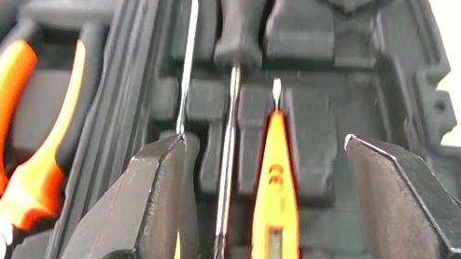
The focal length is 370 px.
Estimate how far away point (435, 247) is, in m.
0.06
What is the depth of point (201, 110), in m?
0.16
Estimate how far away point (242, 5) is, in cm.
18.5
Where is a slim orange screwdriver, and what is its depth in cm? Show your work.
Location: (272, 212)
Endpoints: (252, 226), (299, 226)
Size in pixels = 299 - 252 = 47 px
Real size ~ 1.7 cm
Distance = focal length * real size / size in pixels = 370 * 1.7 / 47 = 13.4 cm
